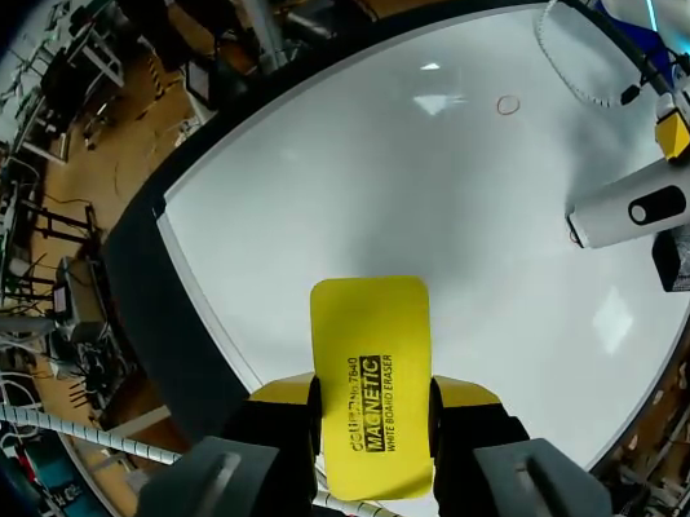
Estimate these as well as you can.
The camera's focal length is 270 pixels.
Can you estimate how far the eraser located at (368,385) is from pixel (566,354)? In m, please. Tell me briefly.
Answer: Best guess: 0.227 metres.
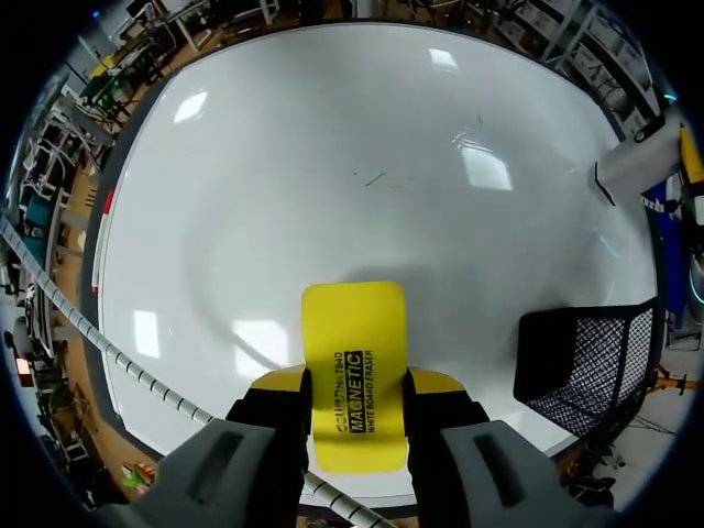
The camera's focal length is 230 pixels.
Can you estimate how far the yellow eraser located at (352,364) is from pixel (219,323)? In m, please. Tell me briefly.
Answer: Best guess: 0.112 metres.
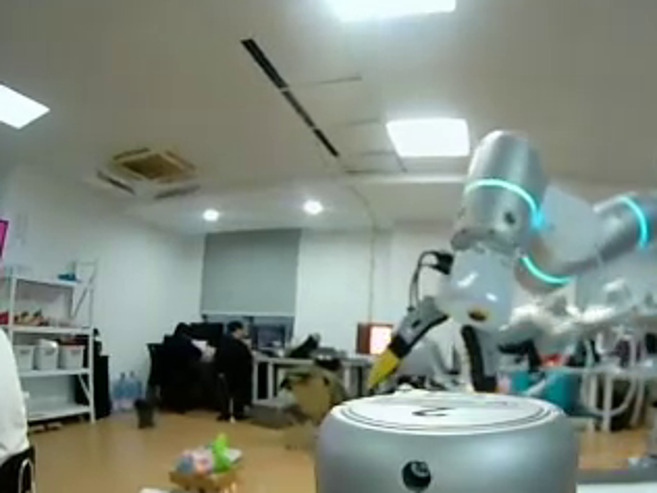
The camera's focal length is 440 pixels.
Can you estimate how far pixel (250,310) is from pixel (248,310)? In m, please. Tell me briefly.
Answer: Best guess: 0.032 metres.
